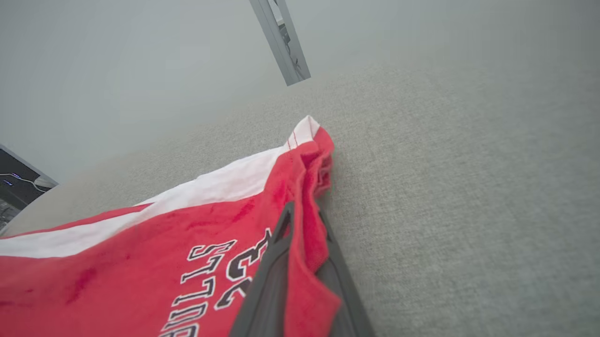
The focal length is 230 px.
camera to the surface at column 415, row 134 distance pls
Estimated at 153 mm.
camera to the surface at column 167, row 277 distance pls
Estimated at 126 mm.
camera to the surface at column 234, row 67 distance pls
Estimated at 584 mm.
